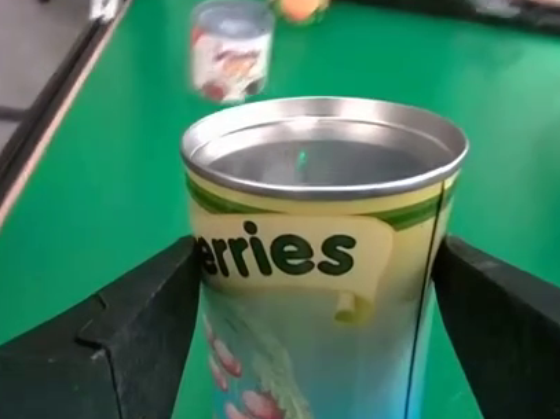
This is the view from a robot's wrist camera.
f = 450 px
the move, not forward, that aims the claw at the can at <321, 173>? Answer in m.

left: 0.002 metres / up: 0.020 metres

